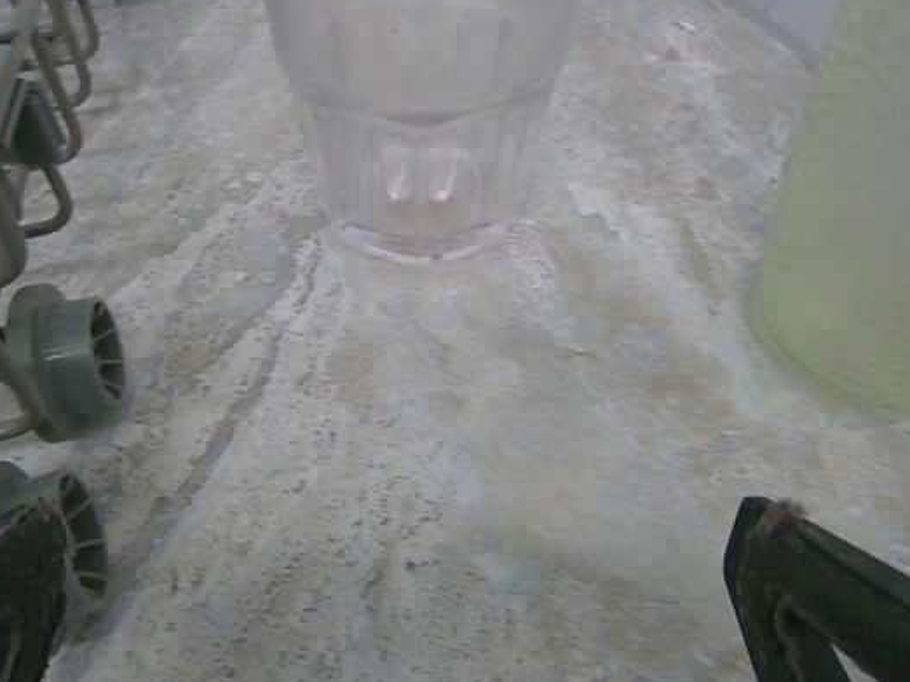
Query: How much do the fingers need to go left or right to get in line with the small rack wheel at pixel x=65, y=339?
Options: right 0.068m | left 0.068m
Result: left 0.068m
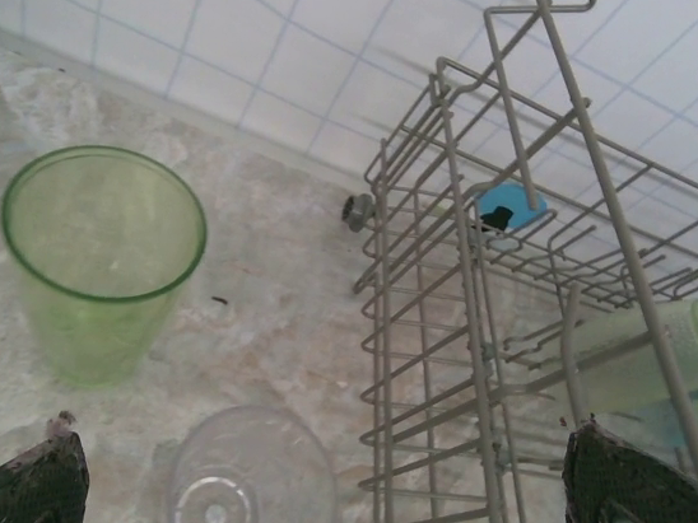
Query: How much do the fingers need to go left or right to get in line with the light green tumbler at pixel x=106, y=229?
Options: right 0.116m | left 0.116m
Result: left 0.116m
